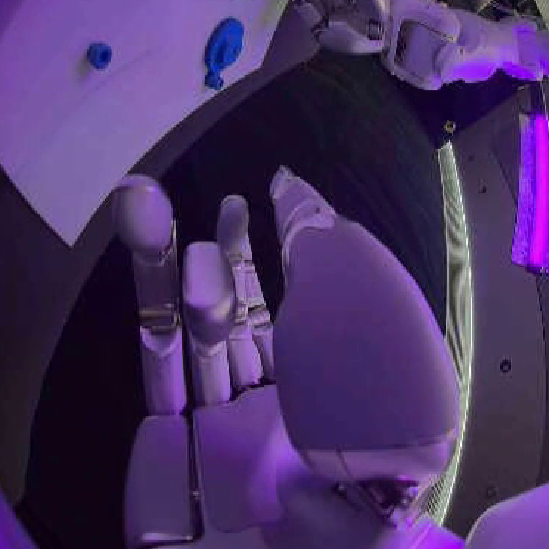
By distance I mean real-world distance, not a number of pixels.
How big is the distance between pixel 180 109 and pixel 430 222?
69.20 inches

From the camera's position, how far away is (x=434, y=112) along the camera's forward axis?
158.3cm

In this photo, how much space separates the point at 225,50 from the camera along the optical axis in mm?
174

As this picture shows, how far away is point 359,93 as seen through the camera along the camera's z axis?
120.5cm

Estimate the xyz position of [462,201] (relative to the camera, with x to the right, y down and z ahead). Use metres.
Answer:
(1.743, -0.543, 1.280)

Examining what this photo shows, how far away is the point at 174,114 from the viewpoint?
0.676 feet

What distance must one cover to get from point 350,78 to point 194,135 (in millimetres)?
1562

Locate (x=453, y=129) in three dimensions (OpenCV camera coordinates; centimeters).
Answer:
(216.4, -143.4, 154.2)

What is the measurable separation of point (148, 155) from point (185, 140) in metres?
0.086

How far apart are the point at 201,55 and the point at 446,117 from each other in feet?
9.360

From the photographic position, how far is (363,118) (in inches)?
44.85

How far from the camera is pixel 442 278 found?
3.993ft

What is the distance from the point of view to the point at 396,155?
1.229 meters

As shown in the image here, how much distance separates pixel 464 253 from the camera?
3.719 ft

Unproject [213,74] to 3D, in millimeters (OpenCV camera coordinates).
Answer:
(-85, -206, 203)

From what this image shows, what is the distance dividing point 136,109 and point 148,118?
0.084 feet

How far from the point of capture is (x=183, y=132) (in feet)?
0.890
